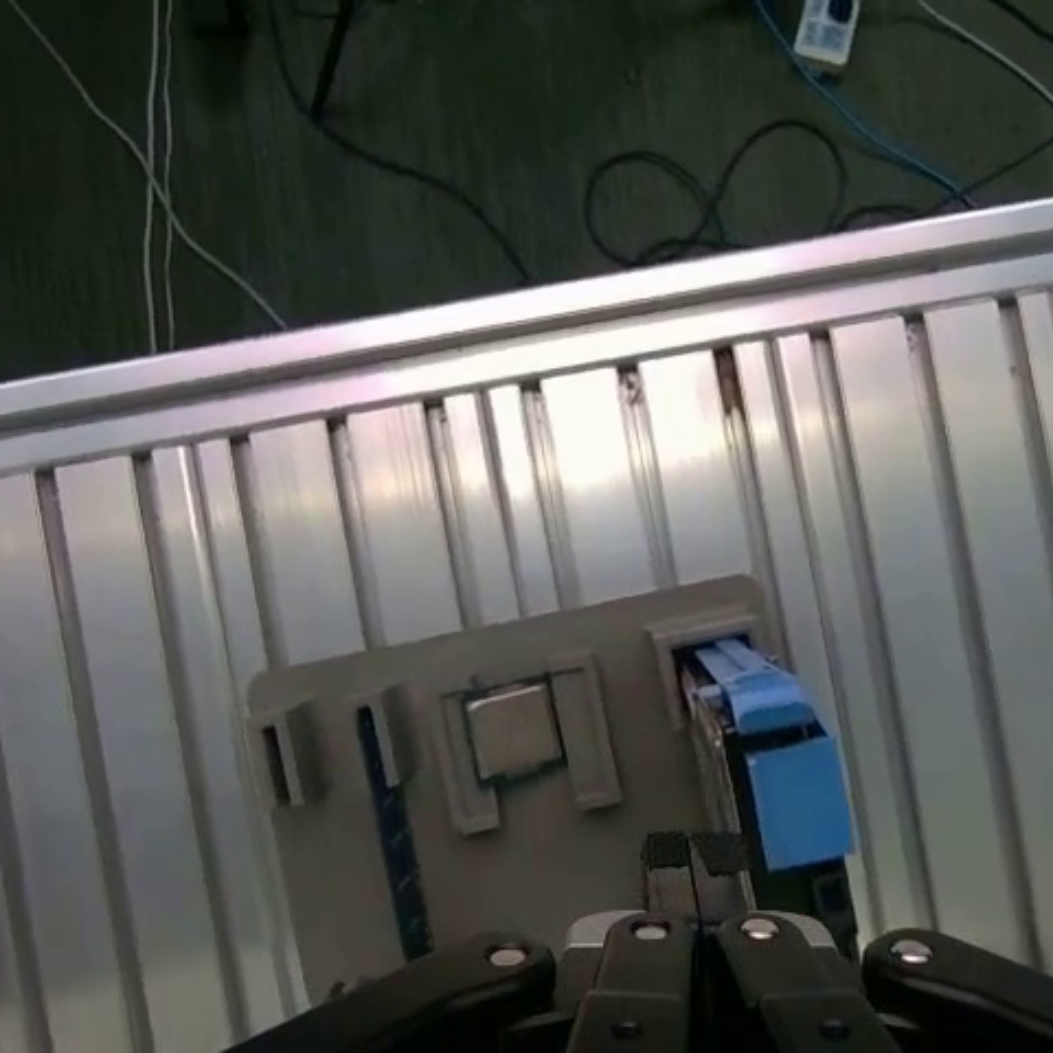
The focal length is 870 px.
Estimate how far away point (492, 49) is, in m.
1.20
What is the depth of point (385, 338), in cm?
35.1
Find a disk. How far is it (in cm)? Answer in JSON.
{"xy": [779, 771], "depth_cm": 19.2}
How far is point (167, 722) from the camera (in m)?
0.35
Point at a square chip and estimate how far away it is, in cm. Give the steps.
Pixel: (510, 729)
Edge pixels: (504, 687), (522, 775)
Apparent size = √((522 − 504)² + (775 − 687)²) = 90 px
True size ≈ 3.4 cm
Distance from the camera = focal length × true size / apparent size = 870 × 3.4 / 90 = 32.9 cm
